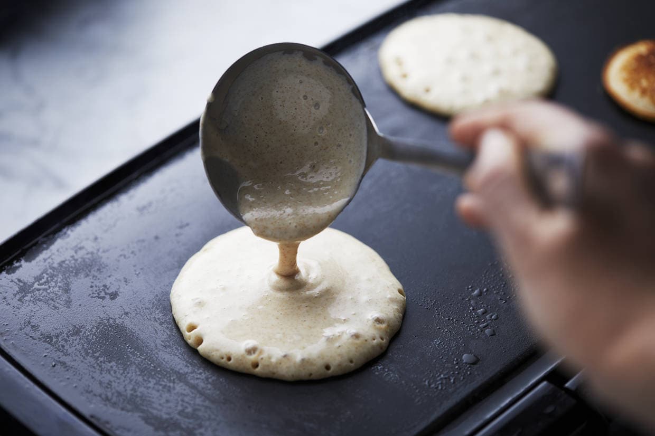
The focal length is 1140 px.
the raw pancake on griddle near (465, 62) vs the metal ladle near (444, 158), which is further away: The farther one is the raw pancake on griddle.
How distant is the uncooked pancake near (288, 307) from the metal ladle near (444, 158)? That's roughly 168 mm.
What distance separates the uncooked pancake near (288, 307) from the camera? The uncooked pancake near (288, 307) sits about 652 mm away.
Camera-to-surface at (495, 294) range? Maybe 685 mm.
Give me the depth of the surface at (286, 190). The surface at (286, 190) sits about 617 mm away.
